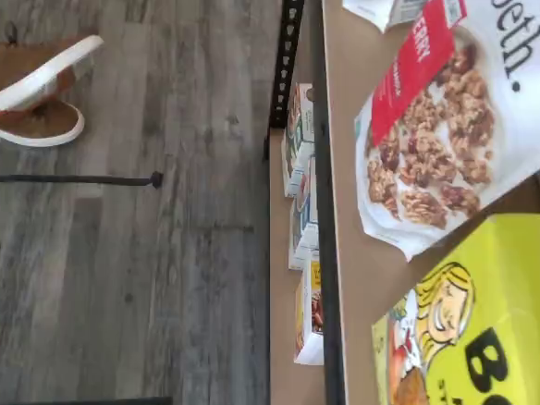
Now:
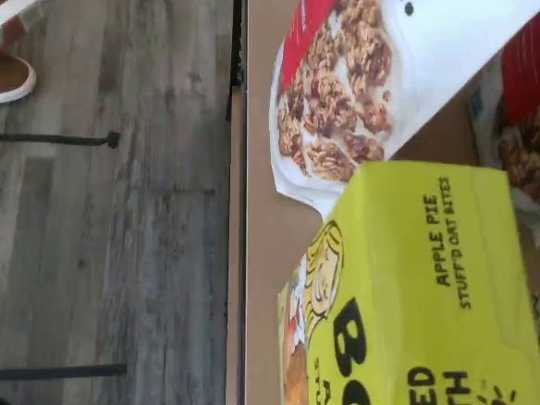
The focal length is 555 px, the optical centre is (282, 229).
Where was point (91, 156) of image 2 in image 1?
[136, 196]
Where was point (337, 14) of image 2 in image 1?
[439, 85]
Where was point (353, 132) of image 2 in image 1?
[451, 184]
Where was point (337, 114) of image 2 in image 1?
[436, 168]
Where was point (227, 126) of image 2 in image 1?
[264, 165]
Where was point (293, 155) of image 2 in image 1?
[384, 202]
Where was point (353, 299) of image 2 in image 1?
[490, 328]
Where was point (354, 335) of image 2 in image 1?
[493, 357]
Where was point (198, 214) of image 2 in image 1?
[238, 250]
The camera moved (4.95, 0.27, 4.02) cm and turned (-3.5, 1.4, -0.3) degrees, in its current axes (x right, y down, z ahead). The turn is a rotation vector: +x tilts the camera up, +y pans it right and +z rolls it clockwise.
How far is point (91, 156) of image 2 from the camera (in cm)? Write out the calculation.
In image 1: (136, 196)
Lens distortion: small
Corrected for the turn = (136, 196) rotated by (3.5, -1.4, 0.3) degrees = (121, 161)
Shift in x = 121 - 91 = 30 px
Pixels from centre = 121 - 282 = -161 px
Depth = (focal length * move right - pixels from centre * move ahead) / shift = (555 * 4.95 - (-161) * 4.02) / 30 = (2747.25 - (-647.22)) / 30 = 3394.47 / 30 = 113.1 cm
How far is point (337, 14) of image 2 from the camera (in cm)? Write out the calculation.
In image 1: (439, 85)
Lens distortion: small
Corrected for the turn = (439, 85) rotated by (3.5, -1.4, 0.3) degrees = (428, 50)
Shift in x = 428 - 337 = 91 px
Pixels from centre = 428 - 282 = 146 px
Depth = (focal length * move right - pixels from centre * move ahead) / shift = (555 * 4.95 - 146 * 4.02) / 91 = (2747.25 - 586.92) / 91 = 2160.33 / 91 = 23.7 cm
